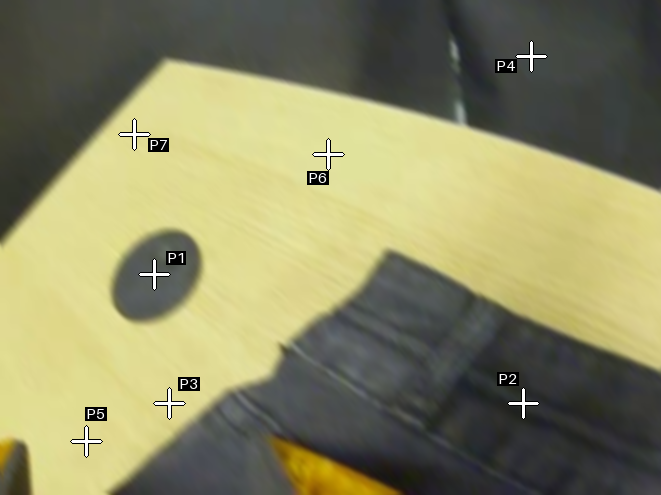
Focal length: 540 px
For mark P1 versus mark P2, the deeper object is mark P1.
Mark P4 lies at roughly 25.4 inches from the camera.
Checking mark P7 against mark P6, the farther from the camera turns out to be mark P7.
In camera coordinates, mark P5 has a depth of 8.1 inches.
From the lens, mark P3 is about 8.2 inches away.
